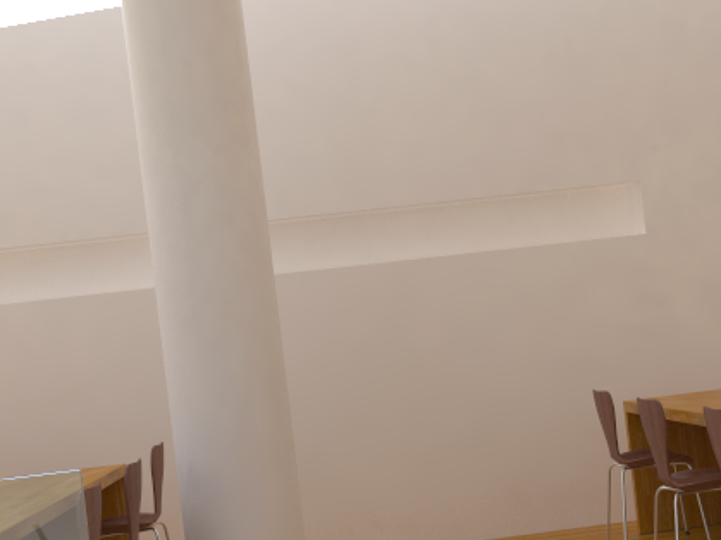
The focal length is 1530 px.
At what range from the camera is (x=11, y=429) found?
23.8 feet

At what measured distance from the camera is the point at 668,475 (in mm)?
5184

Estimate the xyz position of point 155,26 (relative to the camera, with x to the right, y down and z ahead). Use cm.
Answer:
(-71, -85, 547)

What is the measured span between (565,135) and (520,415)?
1375 millimetres

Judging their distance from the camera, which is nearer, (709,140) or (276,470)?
(276,470)

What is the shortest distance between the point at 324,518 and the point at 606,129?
7.60ft

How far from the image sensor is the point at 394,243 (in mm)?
7556

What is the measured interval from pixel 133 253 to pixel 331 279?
984 millimetres

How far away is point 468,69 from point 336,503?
217cm

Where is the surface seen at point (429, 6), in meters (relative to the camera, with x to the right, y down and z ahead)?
(0.34, -1.26, 7.41)

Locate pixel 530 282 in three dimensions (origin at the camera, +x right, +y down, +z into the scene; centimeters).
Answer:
(82, 6, 734)

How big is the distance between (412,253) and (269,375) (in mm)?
2219

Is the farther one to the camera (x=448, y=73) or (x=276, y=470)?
(x=448, y=73)

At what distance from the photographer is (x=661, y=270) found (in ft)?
24.1

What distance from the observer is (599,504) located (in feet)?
23.9

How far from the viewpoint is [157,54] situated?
546 centimetres

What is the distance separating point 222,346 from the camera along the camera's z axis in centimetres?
539

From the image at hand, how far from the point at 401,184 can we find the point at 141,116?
2074 millimetres

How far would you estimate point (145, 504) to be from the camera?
23.7ft

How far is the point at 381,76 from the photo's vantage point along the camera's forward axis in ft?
24.2
